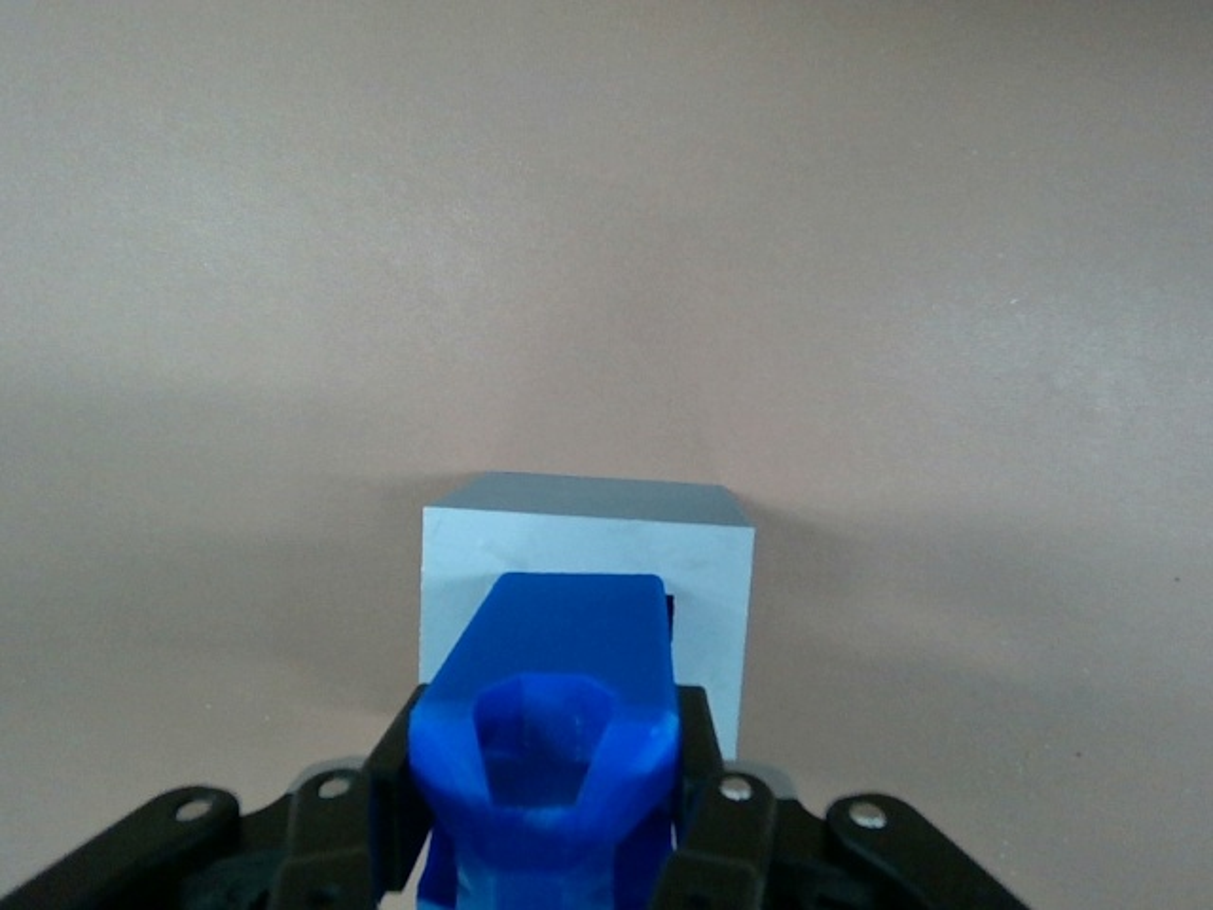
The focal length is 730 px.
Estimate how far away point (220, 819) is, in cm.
9.8
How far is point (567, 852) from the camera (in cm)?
11.6
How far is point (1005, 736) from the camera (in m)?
0.283
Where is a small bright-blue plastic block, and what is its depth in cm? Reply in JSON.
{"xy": [544, 721], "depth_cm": 13.7}
